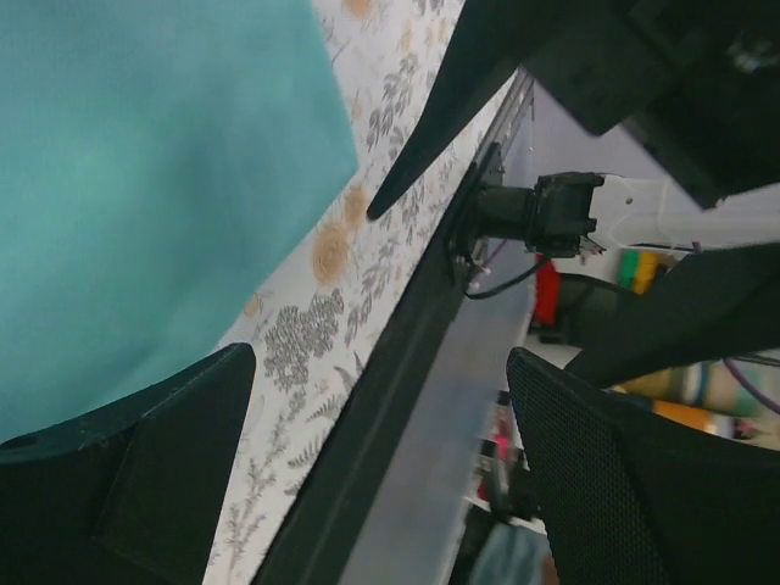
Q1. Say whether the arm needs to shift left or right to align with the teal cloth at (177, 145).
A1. left

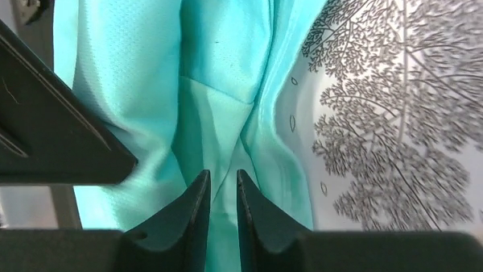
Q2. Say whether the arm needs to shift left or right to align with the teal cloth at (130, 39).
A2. left

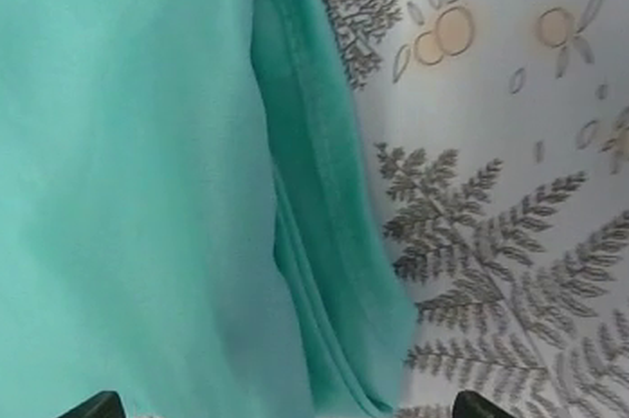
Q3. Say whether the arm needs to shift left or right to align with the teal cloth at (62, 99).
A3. left

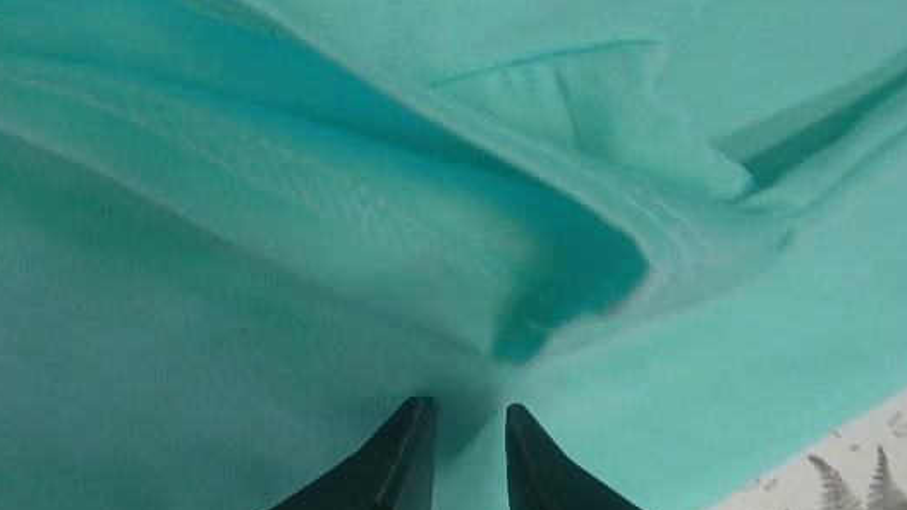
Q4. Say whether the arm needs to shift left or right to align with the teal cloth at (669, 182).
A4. right

